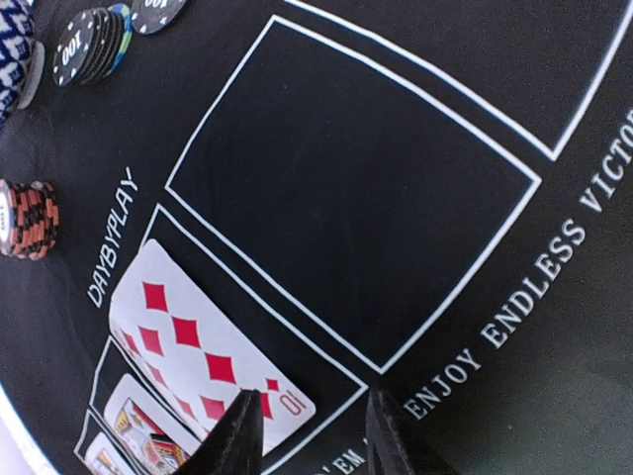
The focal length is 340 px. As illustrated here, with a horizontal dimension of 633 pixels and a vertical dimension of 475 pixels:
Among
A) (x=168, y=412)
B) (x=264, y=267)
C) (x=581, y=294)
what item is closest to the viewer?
(x=581, y=294)

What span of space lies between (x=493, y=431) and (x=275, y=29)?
5.64 inches

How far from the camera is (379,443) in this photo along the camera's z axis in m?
0.063

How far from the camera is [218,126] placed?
104 millimetres

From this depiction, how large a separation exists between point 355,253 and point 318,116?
0.040 meters

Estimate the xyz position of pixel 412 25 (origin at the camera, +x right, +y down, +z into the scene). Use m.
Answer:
(0.028, -0.058, 0.080)

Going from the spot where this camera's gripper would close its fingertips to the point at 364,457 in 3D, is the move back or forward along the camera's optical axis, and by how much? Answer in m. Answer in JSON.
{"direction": "back", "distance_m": 0.028}

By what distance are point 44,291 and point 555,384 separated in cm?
25.2

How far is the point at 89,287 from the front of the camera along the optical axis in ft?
0.455

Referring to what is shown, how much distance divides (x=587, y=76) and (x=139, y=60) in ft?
0.521

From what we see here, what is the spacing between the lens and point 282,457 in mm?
107

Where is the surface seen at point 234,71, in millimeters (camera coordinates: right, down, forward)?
(-26, -53, 100)

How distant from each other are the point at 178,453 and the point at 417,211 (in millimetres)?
143

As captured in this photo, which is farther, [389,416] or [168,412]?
[168,412]

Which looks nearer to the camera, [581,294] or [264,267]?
[581,294]

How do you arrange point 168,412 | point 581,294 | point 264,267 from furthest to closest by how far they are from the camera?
point 168,412
point 264,267
point 581,294

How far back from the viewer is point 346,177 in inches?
3.58

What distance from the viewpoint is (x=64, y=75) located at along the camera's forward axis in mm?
115

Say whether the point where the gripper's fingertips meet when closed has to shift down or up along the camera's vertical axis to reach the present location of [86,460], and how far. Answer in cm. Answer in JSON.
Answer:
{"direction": "down", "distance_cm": 11.3}

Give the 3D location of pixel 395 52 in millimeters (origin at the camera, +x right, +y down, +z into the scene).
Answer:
(23, -50, 83)

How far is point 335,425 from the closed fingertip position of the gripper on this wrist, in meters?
0.014

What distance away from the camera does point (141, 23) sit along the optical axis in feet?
0.369

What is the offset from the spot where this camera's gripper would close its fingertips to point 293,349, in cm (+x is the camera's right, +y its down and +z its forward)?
(-0.7, -1.5, 0.7)

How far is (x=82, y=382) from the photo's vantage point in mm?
155

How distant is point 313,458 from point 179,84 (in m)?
0.144

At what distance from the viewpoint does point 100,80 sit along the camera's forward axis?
0.124 m

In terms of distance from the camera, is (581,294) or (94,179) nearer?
(581,294)
